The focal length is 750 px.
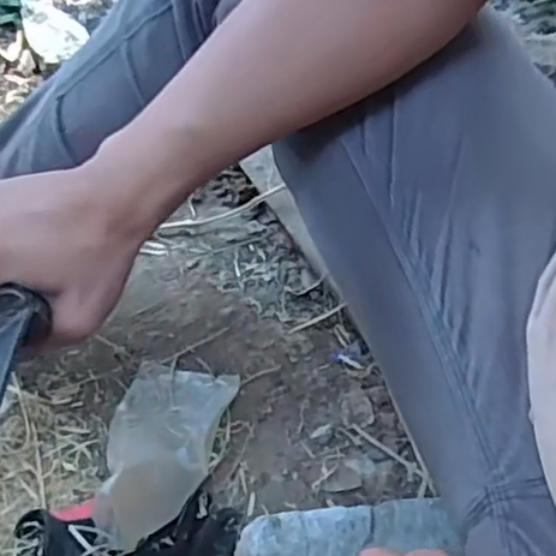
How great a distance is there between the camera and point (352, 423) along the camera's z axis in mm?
644

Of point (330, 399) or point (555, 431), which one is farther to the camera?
point (330, 399)

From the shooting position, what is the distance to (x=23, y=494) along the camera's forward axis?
57.4 cm

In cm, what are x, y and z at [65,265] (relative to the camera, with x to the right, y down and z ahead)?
(-10.5, -0.6, 37.3)

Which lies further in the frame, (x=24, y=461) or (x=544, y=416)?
(x=24, y=461)

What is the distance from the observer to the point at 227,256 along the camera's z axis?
752mm

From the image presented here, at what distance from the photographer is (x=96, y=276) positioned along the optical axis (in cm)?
38.2

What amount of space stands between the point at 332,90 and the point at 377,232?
8.4 cm

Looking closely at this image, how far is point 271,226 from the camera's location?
763 mm

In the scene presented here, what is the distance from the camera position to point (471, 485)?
372 millimetres

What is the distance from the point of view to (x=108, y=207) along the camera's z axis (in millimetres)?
384

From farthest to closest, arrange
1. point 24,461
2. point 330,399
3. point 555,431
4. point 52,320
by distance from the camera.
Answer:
point 330,399, point 24,461, point 52,320, point 555,431

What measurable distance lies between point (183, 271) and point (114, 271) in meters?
0.350

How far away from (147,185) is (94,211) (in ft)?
0.098

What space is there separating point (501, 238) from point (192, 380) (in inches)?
13.41

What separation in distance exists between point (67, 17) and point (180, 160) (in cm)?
61.4

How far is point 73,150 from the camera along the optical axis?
571mm

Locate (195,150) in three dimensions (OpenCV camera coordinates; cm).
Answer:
(-4.2, -6.5, 38.7)

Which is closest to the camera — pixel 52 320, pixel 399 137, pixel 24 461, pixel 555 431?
pixel 555 431

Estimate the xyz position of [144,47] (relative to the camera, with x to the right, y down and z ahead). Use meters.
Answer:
(-0.090, -0.155, 0.513)

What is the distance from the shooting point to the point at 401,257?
16.36 inches

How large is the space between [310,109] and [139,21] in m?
0.177

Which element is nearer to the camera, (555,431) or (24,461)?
(555,431)
